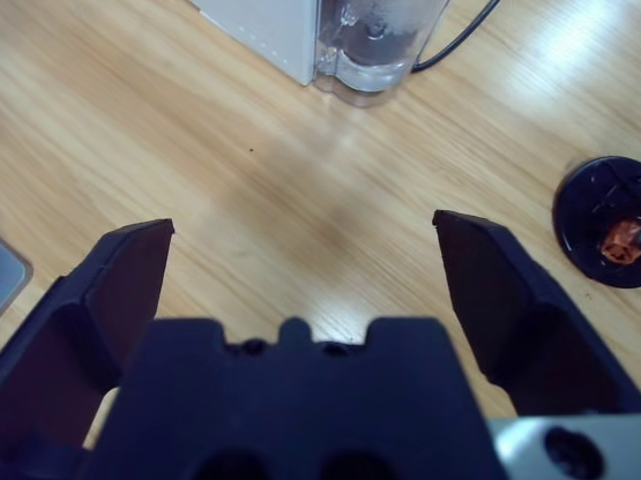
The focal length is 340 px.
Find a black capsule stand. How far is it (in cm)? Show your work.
Position in the image: (608, 222)
Endpoints: (603, 157), (603, 283)
Size in pixels = 283 - 157 = 126 px
Actual size ≈ 10.5 cm
Distance from the camera = focal length * actual size / size in pixels = 340 * 10.5 / 126 = 28.3 cm
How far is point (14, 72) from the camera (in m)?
0.31
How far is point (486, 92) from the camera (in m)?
0.30
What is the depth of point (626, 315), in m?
0.28
